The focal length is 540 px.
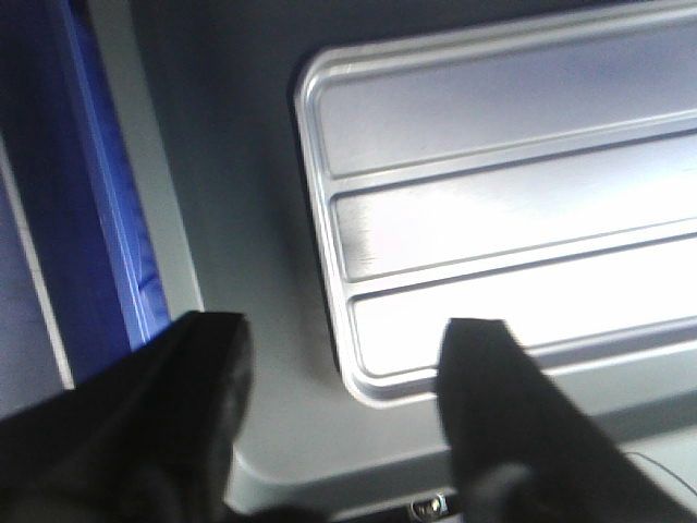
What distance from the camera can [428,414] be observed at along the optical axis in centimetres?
20.5

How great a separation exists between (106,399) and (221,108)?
0.409 feet

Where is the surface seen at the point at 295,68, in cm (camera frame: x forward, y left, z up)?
(18.0, 1.4, 5.7)

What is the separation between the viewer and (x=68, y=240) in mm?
191

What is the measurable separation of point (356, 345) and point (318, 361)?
1.8 centimetres

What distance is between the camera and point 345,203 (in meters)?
0.188

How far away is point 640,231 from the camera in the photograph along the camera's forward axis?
201 millimetres

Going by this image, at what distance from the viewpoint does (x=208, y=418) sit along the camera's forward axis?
80mm

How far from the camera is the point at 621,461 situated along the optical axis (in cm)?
6.9

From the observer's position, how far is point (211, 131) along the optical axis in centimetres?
18.3

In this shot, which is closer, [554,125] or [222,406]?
[222,406]

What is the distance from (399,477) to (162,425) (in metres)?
0.152

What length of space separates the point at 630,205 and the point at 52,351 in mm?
224

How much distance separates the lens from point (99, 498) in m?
0.060

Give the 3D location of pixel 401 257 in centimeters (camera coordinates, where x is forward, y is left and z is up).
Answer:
(19.4, -2.3, -0.7)

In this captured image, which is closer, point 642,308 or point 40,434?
point 40,434

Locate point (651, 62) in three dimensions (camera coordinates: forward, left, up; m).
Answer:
(0.190, -0.110, 0.061)

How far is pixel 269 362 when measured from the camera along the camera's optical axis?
200mm

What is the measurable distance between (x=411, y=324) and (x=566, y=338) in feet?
0.197

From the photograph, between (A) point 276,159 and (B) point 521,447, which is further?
(A) point 276,159

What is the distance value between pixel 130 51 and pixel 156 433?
12.9cm
